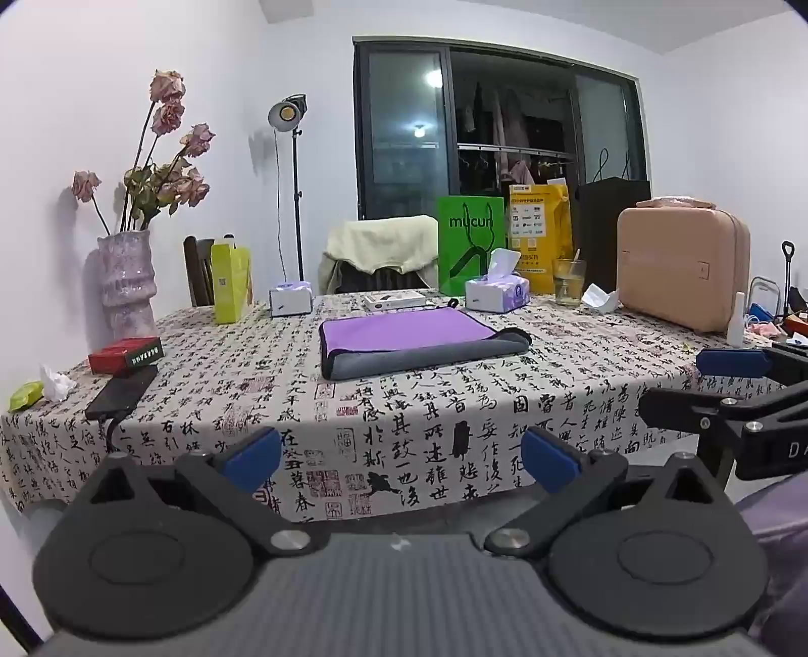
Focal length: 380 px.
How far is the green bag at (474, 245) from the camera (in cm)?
104.9
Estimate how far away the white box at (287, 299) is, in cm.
88.7
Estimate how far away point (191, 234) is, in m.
1.151
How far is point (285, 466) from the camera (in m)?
0.372
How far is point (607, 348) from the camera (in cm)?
52.3
